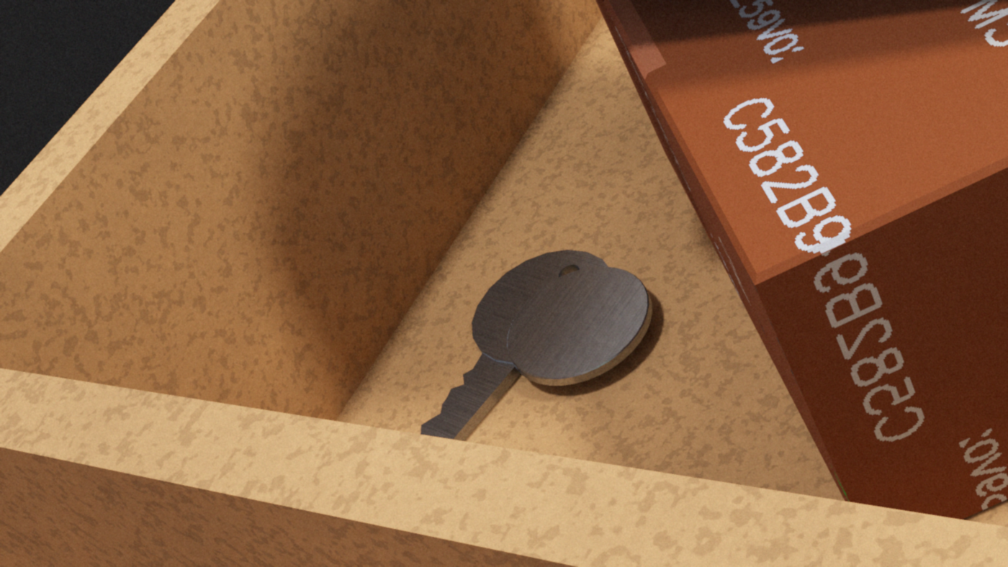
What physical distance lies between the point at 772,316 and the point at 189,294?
0.350 ft

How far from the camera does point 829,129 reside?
0.192 metres

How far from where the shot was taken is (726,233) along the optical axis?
7.36 inches

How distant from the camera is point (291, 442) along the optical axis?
165 millimetres

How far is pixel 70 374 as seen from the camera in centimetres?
23.3

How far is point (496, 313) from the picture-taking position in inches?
10.93

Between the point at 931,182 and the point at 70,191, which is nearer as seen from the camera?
the point at 931,182

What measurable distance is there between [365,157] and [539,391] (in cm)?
5.5

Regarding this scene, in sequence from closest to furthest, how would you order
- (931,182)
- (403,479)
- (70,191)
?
(403,479) → (931,182) → (70,191)

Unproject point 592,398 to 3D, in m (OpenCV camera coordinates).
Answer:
(0.015, 0.019, 0.257)

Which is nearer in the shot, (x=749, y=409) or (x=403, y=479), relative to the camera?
(x=403, y=479)

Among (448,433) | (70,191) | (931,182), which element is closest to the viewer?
(931,182)

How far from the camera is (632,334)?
10.08 inches

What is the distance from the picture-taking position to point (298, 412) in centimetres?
27.2

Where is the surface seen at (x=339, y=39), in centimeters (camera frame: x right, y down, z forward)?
(-2.9, -4.3, 27.4)

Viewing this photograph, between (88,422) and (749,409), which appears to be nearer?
(88,422)

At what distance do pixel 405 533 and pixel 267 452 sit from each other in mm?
23

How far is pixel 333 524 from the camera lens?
156 mm

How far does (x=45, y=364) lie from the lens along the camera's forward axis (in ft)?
0.751

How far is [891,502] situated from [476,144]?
0.426 feet

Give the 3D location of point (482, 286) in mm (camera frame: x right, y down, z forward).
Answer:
(-4, 0, 290)

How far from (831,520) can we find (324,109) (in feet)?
0.535

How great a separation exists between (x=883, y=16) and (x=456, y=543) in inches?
3.91
